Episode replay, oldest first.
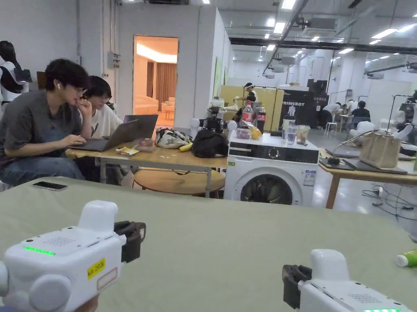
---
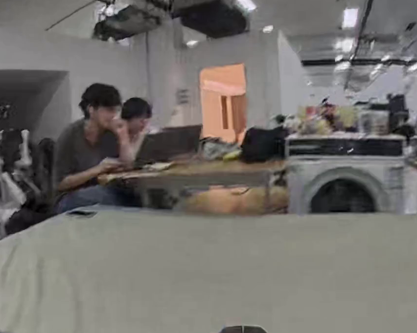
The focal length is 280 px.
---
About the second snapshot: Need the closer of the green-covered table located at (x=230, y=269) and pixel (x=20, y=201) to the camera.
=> The green-covered table located at (x=230, y=269)
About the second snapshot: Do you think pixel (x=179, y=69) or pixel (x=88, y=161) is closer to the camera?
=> Pixel (x=88, y=161)
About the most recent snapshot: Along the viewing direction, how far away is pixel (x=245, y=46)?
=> About 6.05 m
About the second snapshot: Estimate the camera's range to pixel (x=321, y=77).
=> About 7.43 m
